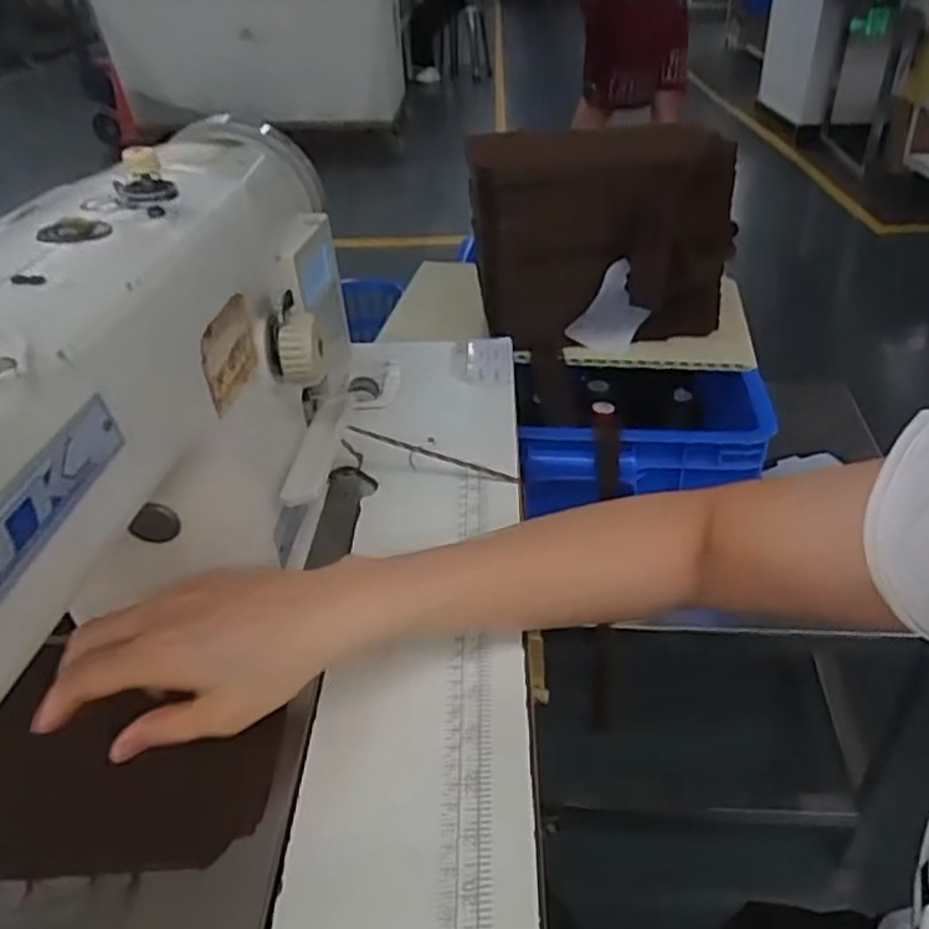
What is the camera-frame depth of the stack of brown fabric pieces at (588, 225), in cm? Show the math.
Edge pixels: (473, 236), (731, 236)
True span parallel to the image plane ~ 25.1 cm
Apparent span = 731 - 473 = 258 px
Focal length ~ 750 px
Distance from the camera = focal length * true span / apparent span = 750 * 25.1 / 258 = 73.0 cm
